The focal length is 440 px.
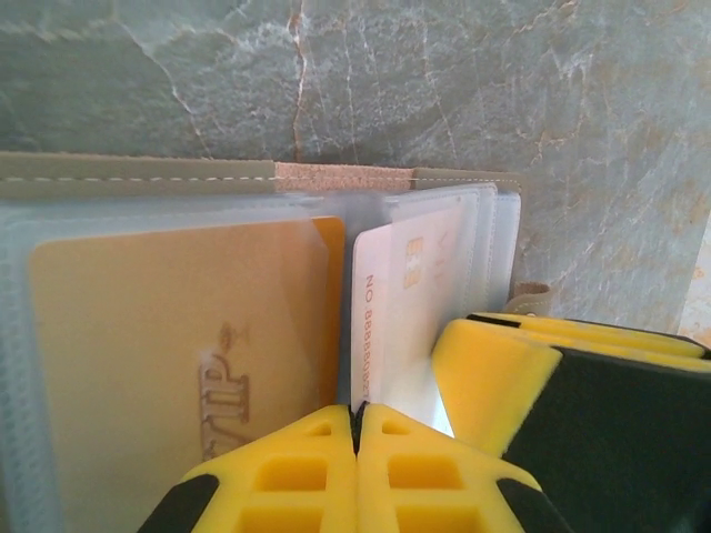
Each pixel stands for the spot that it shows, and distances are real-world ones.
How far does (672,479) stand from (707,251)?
486mm

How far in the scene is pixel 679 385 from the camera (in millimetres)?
78

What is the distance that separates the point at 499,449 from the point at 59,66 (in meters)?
0.10

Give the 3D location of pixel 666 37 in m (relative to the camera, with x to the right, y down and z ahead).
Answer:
(0.160, -0.116, 0.219)

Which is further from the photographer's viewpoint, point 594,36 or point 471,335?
point 594,36

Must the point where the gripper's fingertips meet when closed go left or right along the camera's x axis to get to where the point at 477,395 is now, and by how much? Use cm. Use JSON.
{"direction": "right", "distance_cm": 2.9}

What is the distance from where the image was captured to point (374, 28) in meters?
0.10

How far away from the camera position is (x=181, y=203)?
0.235 feet

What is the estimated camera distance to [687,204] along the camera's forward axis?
342 millimetres

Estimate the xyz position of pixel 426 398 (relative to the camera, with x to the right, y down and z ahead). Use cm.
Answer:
(2.3, 3.9, 13.0)

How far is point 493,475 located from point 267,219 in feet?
0.18

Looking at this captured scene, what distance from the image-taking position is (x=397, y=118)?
107 millimetres

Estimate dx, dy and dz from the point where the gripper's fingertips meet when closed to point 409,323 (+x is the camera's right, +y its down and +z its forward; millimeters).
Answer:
(14, -20, 19)

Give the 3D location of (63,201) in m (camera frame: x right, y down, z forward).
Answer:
(-0.041, -0.009, 0.062)

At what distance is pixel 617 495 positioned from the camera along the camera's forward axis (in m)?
0.08

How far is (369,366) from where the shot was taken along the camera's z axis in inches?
3.90

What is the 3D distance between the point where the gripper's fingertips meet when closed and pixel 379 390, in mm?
14

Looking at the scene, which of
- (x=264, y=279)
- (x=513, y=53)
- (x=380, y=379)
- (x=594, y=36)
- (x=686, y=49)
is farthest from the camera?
(x=686, y=49)

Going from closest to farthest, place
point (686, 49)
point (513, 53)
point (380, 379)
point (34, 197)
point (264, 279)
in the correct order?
point (34, 197)
point (264, 279)
point (380, 379)
point (513, 53)
point (686, 49)

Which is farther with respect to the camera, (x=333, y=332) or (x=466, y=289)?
(x=466, y=289)

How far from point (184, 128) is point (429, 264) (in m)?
0.07

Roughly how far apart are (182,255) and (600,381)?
81mm

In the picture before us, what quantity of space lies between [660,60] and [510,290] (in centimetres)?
16.1

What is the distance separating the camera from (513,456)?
0.09 m

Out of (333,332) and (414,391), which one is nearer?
(333,332)

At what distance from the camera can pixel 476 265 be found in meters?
0.14

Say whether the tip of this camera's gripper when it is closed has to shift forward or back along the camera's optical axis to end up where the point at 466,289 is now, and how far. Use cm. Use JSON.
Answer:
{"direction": "forward", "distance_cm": 4.4}
